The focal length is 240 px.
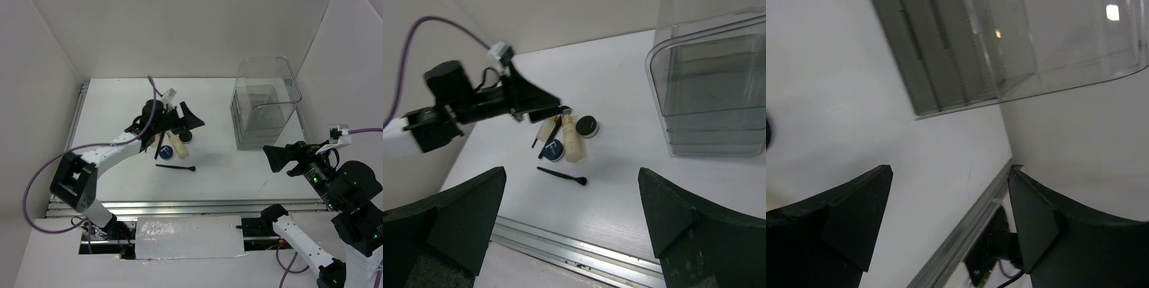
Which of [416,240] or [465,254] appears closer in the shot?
[416,240]

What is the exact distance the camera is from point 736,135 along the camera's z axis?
412mm

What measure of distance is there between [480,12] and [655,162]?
89.7 centimetres

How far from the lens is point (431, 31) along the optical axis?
865mm

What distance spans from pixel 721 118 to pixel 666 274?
35.6cm

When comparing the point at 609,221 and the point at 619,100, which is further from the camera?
the point at 619,100

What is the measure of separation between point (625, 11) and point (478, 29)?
25.81 inches

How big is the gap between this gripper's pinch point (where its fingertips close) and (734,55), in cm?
26.4

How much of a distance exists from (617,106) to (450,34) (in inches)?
29.31

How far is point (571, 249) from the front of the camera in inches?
21.21

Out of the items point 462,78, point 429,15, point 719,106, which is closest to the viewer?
point 719,106

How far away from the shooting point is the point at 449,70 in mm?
374

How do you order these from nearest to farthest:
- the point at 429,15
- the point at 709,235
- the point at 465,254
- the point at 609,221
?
the point at 709,235
the point at 465,254
the point at 609,221
the point at 429,15

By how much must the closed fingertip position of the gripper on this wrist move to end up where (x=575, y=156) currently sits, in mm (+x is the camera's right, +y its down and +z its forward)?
(-7, 18, 477)

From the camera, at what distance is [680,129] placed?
0.436 meters

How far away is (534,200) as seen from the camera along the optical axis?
649 millimetres

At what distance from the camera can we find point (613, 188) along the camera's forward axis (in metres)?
0.566

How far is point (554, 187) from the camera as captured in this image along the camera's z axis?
2.103 ft

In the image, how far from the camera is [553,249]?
55.9cm

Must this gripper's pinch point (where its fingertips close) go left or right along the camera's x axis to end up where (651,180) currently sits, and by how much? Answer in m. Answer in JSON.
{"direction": "right", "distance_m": 0.043}

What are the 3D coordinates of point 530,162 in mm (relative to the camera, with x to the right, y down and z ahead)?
(-152, 61, 724)

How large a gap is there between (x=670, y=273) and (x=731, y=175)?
0.461 m

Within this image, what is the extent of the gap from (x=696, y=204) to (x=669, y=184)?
25mm

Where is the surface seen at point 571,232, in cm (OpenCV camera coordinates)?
(-1.9, 21.5, 55.7)

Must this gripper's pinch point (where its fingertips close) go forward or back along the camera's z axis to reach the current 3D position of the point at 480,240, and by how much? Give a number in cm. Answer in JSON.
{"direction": "back", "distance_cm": 3.5}

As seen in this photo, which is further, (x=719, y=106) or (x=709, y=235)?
(x=719, y=106)

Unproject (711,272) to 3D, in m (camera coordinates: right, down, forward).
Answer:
(0.039, 0.039, 0.069)
